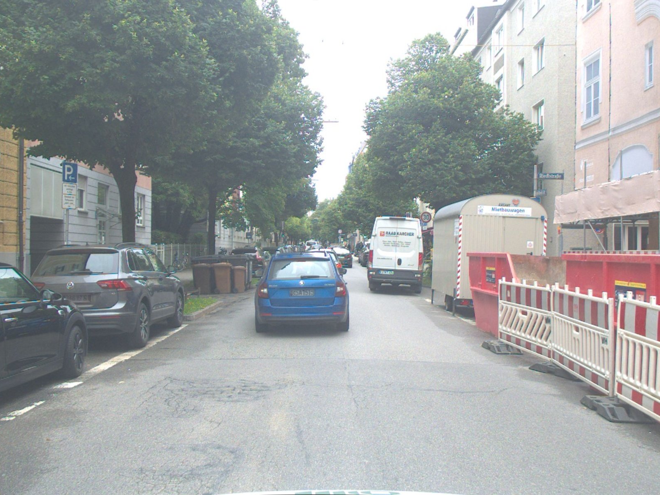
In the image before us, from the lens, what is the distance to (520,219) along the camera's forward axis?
53.5 ft

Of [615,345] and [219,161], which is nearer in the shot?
[615,345]

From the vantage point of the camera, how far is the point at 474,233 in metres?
16.3

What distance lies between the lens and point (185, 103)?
1529cm

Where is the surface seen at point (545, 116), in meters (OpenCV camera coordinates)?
(9.94, -5.77, 30.98)

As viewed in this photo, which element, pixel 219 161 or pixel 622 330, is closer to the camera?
pixel 622 330

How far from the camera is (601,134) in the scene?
21.5 metres

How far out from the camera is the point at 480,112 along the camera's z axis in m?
29.9

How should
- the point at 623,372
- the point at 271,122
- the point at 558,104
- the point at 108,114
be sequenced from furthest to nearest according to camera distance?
the point at 558,104 → the point at 271,122 → the point at 108,114 → the point at 623,372

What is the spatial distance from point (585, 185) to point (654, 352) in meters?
17.6

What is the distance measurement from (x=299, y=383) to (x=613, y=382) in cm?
338

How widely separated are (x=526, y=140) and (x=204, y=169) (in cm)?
1426

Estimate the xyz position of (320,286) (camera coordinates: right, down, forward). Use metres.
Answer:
(-0.16, 0.62, 11.36)

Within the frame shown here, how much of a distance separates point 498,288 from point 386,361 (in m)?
3.98

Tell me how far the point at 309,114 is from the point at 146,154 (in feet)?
32.0

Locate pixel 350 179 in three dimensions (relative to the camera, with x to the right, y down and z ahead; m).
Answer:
(2.13, -6.65, 68.13)

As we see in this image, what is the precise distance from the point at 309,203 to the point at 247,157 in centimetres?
3966

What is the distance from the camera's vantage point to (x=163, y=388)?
7372 millimetres

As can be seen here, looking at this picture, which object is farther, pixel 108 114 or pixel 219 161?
pixel 219 161

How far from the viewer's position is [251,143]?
2470 centimetres

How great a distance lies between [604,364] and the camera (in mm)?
7240

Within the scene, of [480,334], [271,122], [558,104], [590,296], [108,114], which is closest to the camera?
[590,296]

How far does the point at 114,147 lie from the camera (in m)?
16.1
